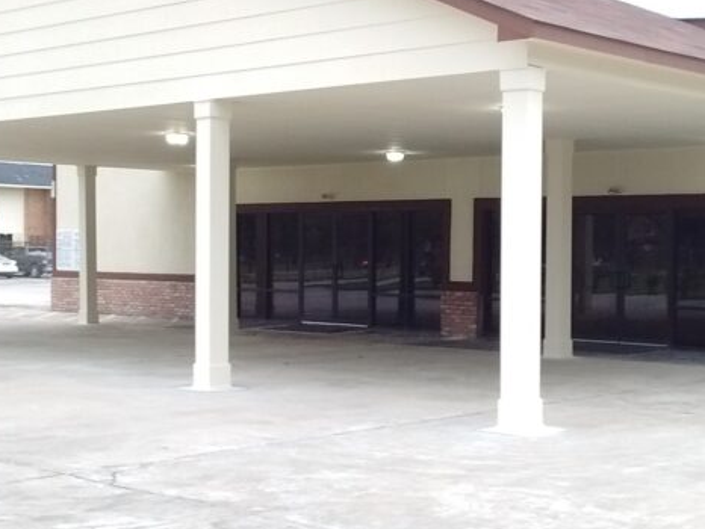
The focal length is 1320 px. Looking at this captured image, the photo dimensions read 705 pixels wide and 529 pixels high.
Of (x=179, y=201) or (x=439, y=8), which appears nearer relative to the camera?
(x=439, y=8)

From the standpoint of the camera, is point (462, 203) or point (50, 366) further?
point (462, 203)

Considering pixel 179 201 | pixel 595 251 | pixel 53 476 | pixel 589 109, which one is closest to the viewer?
pixel 53 476

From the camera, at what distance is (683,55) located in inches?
459

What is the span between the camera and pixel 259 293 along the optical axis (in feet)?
85.2

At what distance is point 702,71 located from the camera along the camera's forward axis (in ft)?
39.0

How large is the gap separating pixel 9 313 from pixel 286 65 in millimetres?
18308

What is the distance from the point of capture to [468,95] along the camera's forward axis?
42.2 feet

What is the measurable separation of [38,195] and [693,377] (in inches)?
2327

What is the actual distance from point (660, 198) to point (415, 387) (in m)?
6.73

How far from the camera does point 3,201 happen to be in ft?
228

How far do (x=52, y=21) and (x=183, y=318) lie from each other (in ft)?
37.2

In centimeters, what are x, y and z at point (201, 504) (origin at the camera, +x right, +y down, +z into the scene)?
(-91, 145, 801)

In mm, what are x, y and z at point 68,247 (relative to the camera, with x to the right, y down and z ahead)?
(-6071, -372, 28525)

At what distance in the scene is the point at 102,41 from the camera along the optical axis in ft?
47.8

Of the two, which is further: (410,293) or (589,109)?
(410,293)

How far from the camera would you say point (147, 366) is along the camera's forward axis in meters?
16.8

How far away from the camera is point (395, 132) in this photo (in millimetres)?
17191

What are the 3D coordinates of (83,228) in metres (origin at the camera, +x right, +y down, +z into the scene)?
(-5.01, -0.66, 24.88)

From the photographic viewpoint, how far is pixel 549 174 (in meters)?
18.4

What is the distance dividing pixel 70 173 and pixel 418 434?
1980 cm

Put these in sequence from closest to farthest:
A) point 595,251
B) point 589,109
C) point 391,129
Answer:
point 589,109
point 391,129
point 595,251

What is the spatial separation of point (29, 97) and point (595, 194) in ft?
29.0
